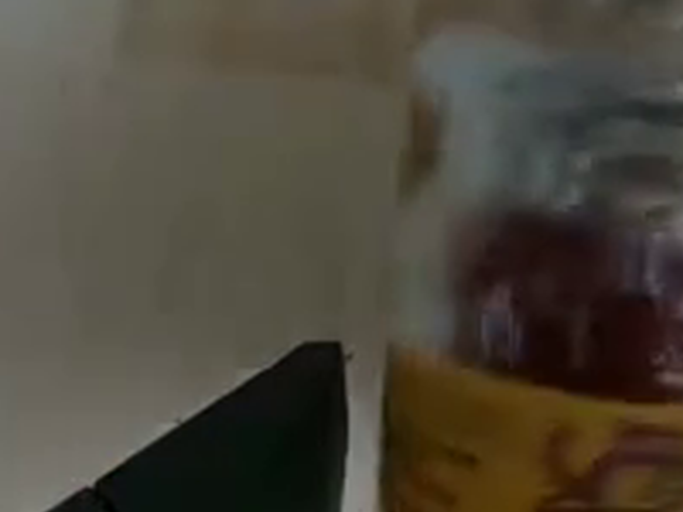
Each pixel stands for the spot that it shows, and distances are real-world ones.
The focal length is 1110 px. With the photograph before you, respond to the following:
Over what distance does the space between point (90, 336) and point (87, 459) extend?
0.01 metres

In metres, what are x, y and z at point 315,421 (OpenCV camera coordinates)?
(-0.002, 0.014, 0.095)

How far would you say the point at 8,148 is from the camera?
112mm

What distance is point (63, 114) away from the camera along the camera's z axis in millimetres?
111

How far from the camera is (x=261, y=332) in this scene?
11.7 cm

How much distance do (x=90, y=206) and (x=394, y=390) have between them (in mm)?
39

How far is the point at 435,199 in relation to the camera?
8.8 cm

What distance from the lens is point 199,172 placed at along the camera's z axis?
11.2 cm

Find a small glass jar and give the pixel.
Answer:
(619, 455)

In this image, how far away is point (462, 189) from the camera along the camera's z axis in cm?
8.5

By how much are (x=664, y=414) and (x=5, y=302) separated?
6.8cm

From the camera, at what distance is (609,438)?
3.13 inches

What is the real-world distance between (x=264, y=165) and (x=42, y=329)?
2.8 centimetres

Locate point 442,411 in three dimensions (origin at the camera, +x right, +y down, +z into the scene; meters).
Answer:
(0.008, 0.012, 0.086)

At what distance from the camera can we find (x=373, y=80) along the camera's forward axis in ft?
0.36
